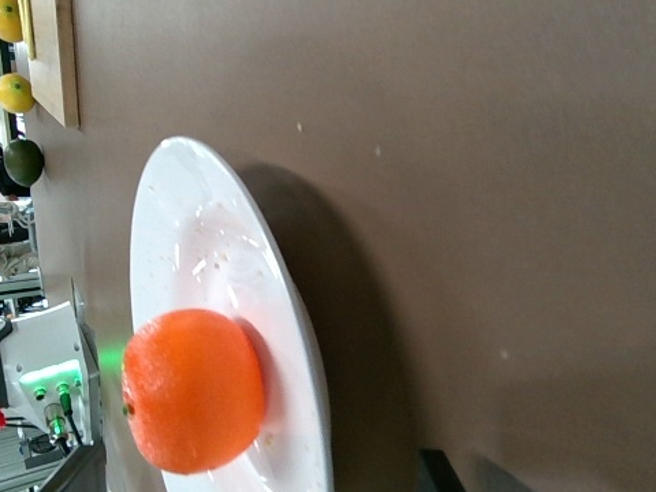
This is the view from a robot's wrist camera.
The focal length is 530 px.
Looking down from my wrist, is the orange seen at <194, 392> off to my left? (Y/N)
Y

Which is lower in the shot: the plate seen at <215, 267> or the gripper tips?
the gripper tips

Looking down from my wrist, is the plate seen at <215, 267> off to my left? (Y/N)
Y

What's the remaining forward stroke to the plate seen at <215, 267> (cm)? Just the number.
12.0

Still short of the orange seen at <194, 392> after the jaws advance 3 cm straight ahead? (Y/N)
Y

